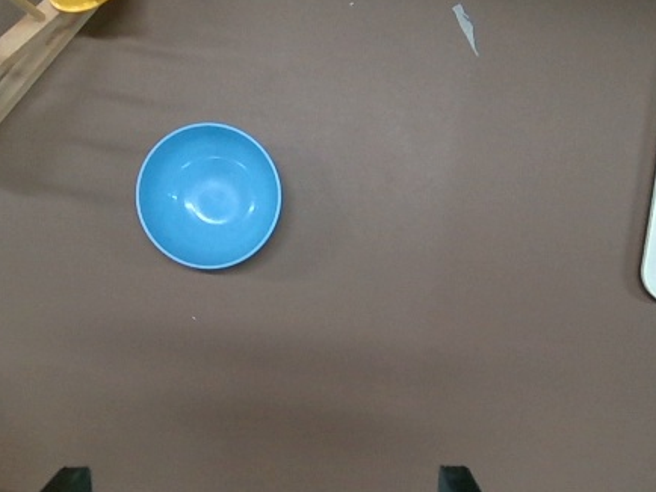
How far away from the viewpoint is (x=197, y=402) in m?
0.593

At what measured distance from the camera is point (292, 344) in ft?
1.945

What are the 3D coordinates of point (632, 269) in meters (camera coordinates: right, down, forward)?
(0.306, 0.024, 0.599)

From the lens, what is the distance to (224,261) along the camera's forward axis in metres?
0.556

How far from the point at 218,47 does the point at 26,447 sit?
45.6 centimetres

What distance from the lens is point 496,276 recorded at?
23.44 inches

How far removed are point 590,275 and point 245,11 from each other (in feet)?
1.423

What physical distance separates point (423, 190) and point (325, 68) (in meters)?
0.156

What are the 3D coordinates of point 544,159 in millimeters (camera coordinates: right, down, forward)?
(215, -86, 592)

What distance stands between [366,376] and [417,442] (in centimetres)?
8.7

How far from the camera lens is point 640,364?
60.3cm

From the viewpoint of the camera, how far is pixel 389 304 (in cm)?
59.4

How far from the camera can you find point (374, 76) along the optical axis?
58.4 centimetres

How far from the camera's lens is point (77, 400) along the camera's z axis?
590 mm

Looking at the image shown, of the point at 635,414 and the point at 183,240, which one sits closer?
the point at 183,240

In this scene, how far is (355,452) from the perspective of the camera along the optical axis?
0.598m

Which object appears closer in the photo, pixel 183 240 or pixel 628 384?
pixel 183 240

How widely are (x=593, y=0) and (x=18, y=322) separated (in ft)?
2.166

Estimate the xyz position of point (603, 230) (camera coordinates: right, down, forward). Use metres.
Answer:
(0.276, -0.016, 0.596)

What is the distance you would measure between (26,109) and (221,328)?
0.970 ft
